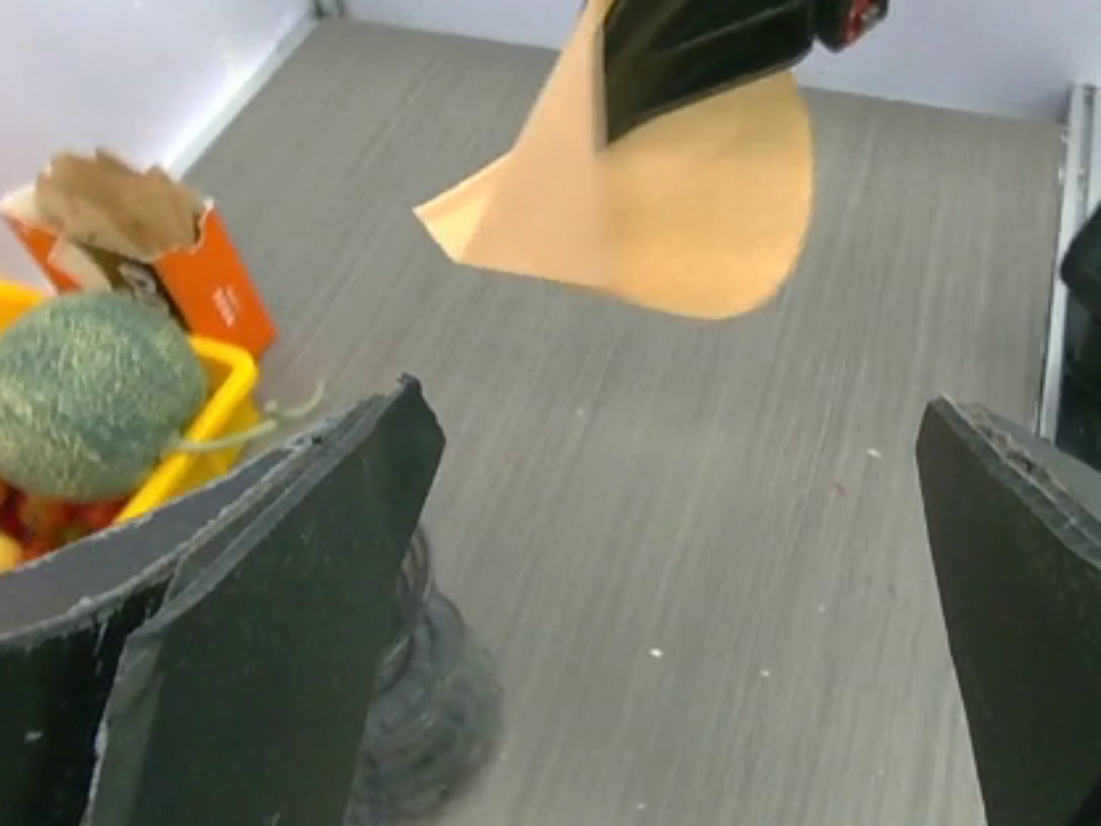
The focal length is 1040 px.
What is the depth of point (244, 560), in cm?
9.1
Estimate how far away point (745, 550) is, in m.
0.620
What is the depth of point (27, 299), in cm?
69.8
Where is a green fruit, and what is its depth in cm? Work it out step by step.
Position in the image: (91, 389)
Edges: (13, 325), (154, 467)
Size in the image = sqrt((154 - 13)**2 + (467 - 325)**2) = 200 px
True size ~ 10.6 cm
Depth = focal length * true size / size in the image = 1040 * 10.6 / 200 = 55.1 cm
